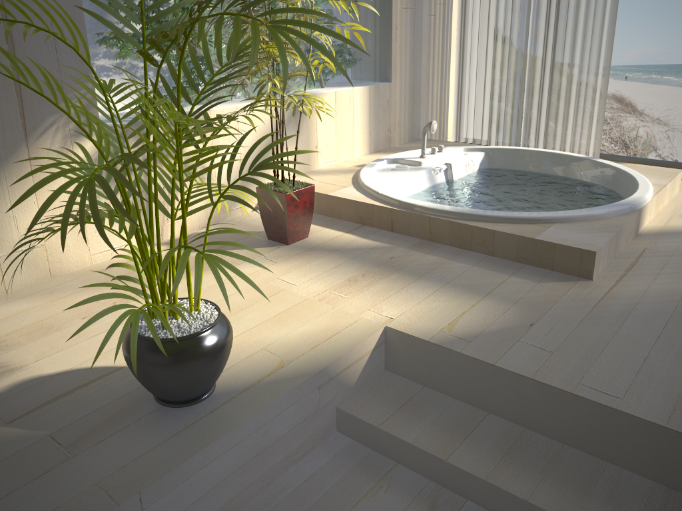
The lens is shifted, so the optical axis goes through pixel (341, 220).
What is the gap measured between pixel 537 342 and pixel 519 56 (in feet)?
10.0

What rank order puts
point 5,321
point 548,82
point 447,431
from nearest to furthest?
point 447,431
point 5,321
point 548,82

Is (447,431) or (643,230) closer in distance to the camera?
(447,431)

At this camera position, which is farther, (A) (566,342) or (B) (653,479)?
(A) (566,342)

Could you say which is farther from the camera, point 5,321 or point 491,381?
point 5,321

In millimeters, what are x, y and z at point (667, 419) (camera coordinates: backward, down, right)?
(-1543, 522, 853)

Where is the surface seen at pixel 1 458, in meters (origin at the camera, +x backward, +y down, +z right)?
(-1.45, 0.59, -0.83)

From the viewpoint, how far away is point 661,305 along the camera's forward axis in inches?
84.6

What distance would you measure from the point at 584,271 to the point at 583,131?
218 cm

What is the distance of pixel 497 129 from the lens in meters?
4.71

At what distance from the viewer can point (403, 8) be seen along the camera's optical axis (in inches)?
162

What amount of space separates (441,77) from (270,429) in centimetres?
362

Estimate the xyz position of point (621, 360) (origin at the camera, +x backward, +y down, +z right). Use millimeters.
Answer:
(-1810, 433, 862)

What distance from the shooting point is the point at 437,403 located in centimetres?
190

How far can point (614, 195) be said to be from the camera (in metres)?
3.42

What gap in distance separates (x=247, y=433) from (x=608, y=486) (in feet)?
3.17

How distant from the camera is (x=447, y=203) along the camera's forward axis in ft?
10.9

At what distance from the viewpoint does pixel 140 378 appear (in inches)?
61.5

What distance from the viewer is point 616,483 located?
1.56 meters

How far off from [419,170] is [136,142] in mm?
2303

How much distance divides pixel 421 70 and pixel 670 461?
3.41 m

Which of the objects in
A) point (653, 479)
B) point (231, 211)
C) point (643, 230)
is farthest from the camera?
point (231, 211)

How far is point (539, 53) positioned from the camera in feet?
14.2
